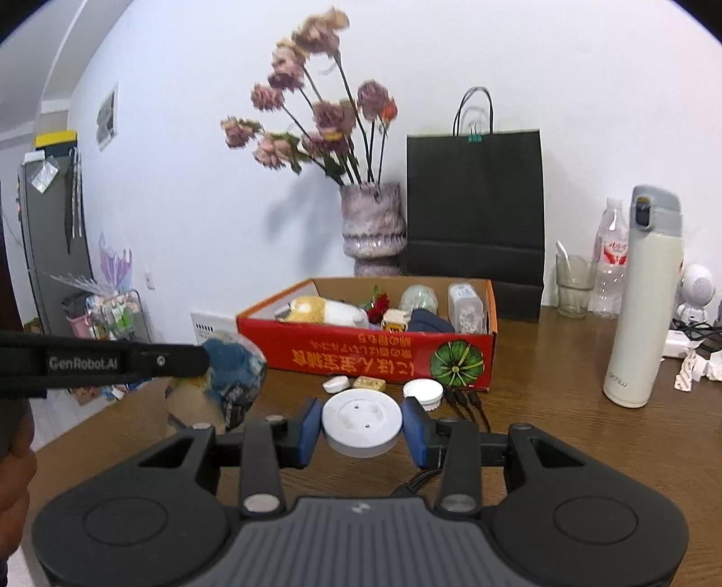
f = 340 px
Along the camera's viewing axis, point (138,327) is 1.569 m out.
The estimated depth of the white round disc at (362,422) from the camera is 0.125 m.
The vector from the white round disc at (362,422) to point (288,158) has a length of 0.561 m.
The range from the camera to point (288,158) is 0.550 m.
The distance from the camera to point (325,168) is 0.592 m.
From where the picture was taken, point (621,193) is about 0.440 m away.
